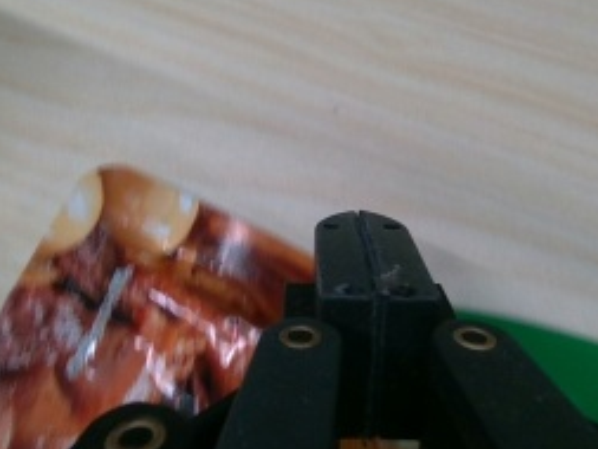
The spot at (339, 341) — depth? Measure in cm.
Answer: 6.9 centimetres
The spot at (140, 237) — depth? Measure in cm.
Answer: 12.4 centimetres
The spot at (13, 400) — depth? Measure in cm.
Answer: 10.9 centimetres
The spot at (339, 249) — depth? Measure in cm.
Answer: 8.7 centimetres
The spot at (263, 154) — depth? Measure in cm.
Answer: 14.7 centimetres
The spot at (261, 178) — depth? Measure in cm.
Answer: 14.3 centimetres
